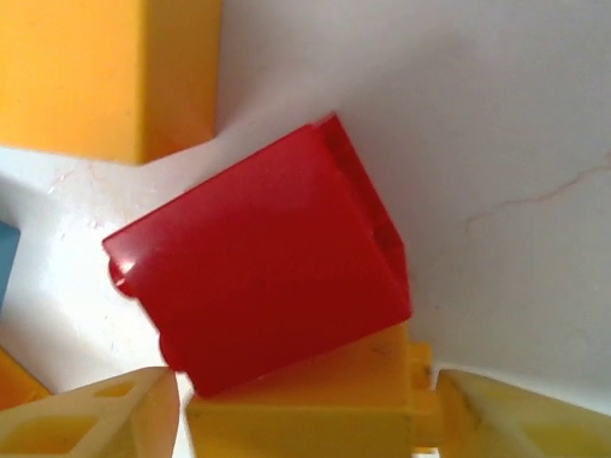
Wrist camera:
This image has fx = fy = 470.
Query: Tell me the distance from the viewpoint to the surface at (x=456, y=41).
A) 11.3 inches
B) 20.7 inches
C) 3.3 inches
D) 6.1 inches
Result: C) 3.3 inches
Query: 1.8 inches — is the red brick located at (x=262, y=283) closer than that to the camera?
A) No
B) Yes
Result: A) No
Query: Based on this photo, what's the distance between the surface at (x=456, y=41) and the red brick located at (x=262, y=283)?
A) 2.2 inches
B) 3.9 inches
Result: A) 2.2 inches
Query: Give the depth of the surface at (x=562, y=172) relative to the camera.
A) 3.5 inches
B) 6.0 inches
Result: A) 3.5 inches
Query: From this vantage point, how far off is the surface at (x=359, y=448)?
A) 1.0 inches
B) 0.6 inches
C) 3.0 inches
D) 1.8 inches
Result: C) 3.0 inches
